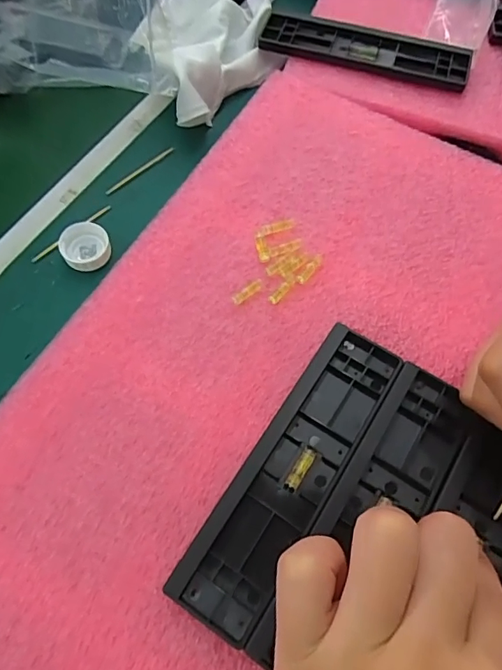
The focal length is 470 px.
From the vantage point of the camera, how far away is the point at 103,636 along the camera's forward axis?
203mm

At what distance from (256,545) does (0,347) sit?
188 mm

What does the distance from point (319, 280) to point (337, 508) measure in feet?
0.431

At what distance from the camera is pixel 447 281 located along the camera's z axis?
0.939 feet

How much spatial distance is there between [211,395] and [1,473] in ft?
0.362

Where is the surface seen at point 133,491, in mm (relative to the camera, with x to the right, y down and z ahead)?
(-58, 77, 229)

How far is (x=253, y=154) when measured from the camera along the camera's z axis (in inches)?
12.77

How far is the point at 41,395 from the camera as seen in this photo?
247mm

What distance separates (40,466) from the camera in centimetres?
23.3

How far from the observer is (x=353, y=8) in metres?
0.408

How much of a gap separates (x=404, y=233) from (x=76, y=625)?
27.9 cm

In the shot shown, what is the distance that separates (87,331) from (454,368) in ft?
0.681

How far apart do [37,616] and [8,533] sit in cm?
4.0

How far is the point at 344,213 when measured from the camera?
1.003ft

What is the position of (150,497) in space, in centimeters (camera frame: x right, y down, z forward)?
(-4.9, 8.0, 22.8)

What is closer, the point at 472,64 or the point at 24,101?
the point at 472,64

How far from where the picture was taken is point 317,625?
0.474ft

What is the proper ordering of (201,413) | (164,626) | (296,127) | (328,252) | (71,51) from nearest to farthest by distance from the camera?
(164,626) → (201,413) → (328,252) → (296,127) → (71,51)

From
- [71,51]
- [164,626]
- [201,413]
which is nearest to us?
[164,626]

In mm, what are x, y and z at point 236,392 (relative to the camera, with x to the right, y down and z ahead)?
(-8, 31, 253)

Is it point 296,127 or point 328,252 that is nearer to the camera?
point 328,252

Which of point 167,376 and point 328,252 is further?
point 328,252

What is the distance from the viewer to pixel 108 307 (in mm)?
270
